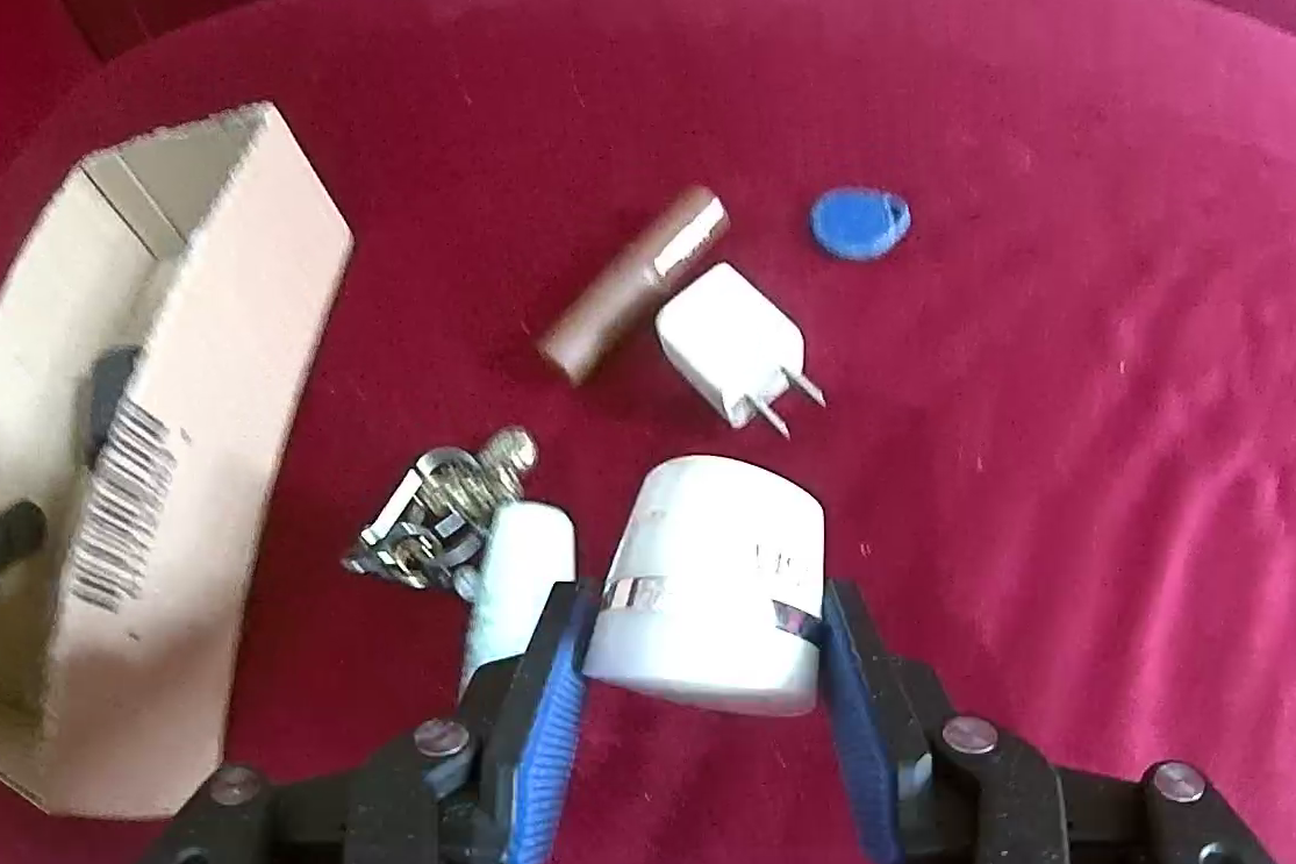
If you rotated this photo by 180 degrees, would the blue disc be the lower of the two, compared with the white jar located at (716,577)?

yes

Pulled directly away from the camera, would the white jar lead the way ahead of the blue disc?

no

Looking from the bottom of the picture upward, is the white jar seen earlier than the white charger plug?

yes

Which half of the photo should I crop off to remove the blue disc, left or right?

right

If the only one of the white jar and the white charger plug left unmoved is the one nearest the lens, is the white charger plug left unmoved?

no

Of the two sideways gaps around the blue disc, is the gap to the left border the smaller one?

no

